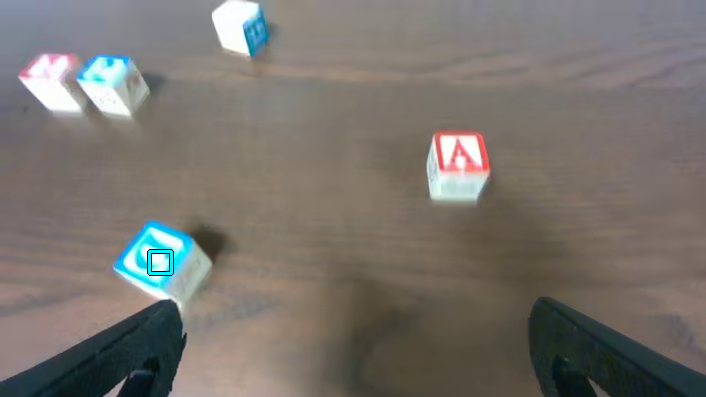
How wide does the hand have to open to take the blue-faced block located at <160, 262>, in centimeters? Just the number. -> 4.1
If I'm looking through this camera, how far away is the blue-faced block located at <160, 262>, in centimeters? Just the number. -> 17.6
